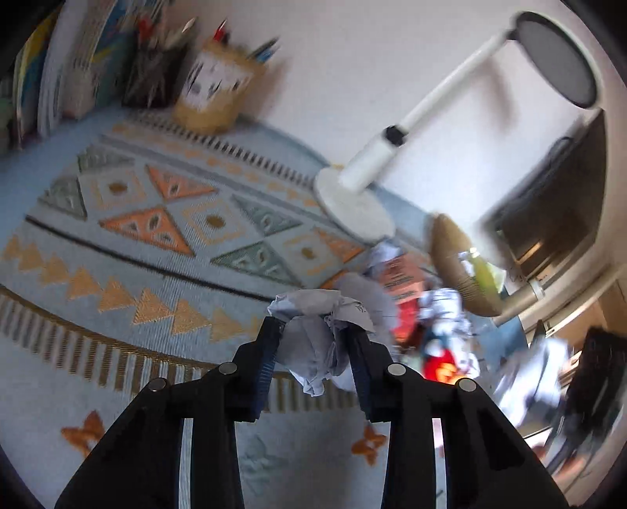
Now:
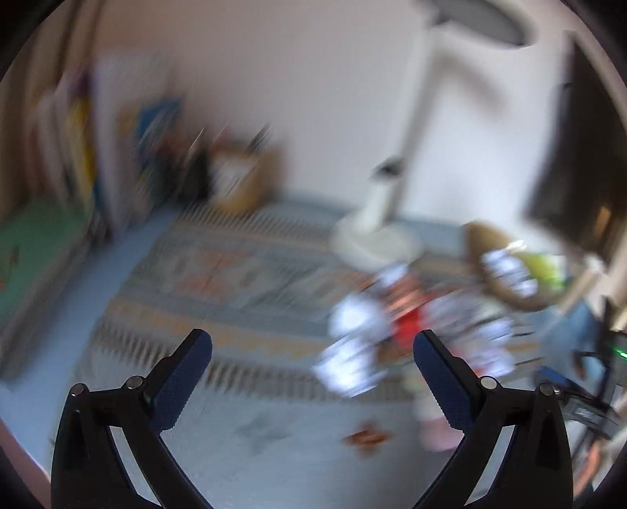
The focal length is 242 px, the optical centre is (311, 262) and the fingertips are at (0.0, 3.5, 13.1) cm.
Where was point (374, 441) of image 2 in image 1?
[375, 445]
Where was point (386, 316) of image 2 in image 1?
[390, 301]
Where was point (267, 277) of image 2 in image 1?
[237, 223]
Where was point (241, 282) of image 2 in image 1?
[202, 223]
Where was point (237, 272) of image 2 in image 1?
[198, 209]
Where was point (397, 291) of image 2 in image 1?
[397, 271]
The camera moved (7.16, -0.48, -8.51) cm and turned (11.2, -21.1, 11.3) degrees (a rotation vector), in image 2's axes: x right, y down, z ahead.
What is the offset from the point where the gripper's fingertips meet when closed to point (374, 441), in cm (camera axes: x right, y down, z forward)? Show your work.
Same point in image 1: (375, 445)
Lens distortion: too large to triangulate
Depth: about 17.4 cm
Right of the camera: about 5.8 cm
Down from the camera: about 16.6 cm
From the fingertips = (right, down, depth) - fingertips = (5.8, 16.6, 17.4) - (0.0, 3.5, 13.1) = (5.8, 13.1, 4.3) cm
Would the fingertips close on that exact spot? no
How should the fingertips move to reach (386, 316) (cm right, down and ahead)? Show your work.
Same point in image 1: (390, 301)
Lens distortion: small
With the camera's turn undone = (390, 301) rotated by (-11.2, 21.1, -11.3) degrees = (531, 336)
Disparity in x = 531 - 386 = 145 px
Pixels from centre = 531 - 311 = 220 px
Depth = (focal length * move right - pixels from centre * move ahead) / disparity = (242 * 7.16 - 220 * (-8.51)) / 145 = (1732.72 - (-1872.2)) / 145 = 3604.92 / 145 = 24.9 cm
Right of the camera: about 8.2 cm
Down from the camera: about 5.8 cm
From the fingertips = (right, down, depth) - fingertips = (8.2, 5.8, 24.9) - (0.0, 3.5, 13.1) = (8.2, 2.3, 11.8) cm
Would the fingertips close on that exact spot? no
